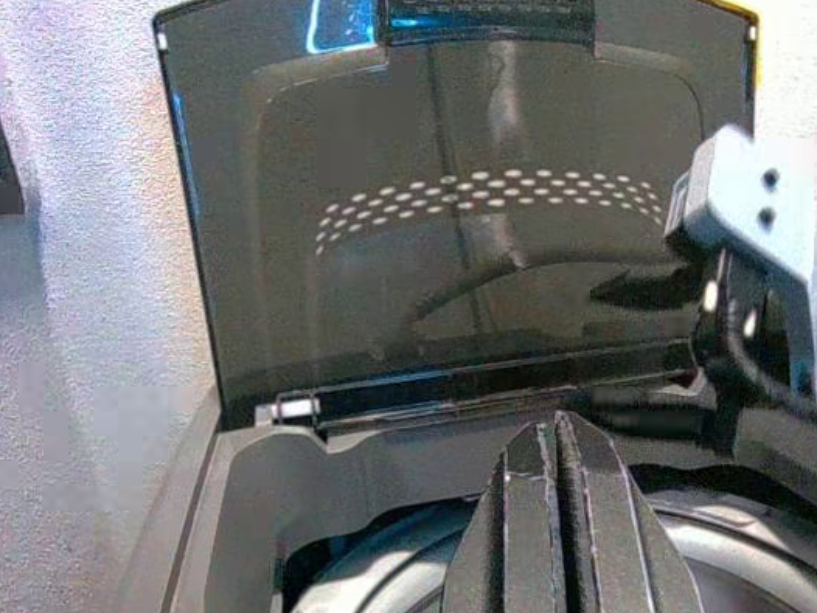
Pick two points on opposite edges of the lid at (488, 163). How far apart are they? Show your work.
Physical size: about 42.9 cm
Opposite edges: (192, 216), (750, 117)
Size in pixels = sqrt((750 - 192)^2 + (216 - 117)^2) = 567 px
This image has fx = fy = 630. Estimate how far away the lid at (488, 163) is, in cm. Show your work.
Distance = focal length * physical size / size in pixels = 630 * 42.9 / 567 = 47.7 cm
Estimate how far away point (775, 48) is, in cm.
67.2
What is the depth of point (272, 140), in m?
0.414
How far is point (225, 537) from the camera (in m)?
0.326
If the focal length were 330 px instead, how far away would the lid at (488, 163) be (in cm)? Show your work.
Distance = focal length * physical size / size in pixels = 330 * 42.9 / 567 = 25.0 cm
